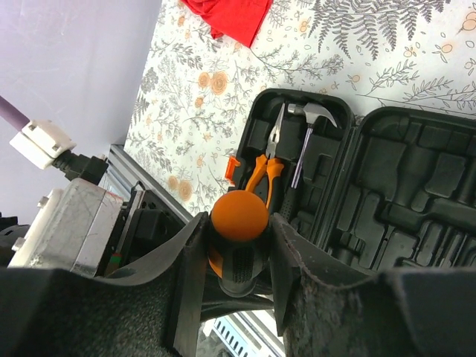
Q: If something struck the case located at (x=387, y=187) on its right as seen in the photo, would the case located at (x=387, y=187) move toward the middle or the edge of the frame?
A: the middle
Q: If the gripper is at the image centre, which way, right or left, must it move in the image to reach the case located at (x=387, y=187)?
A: right
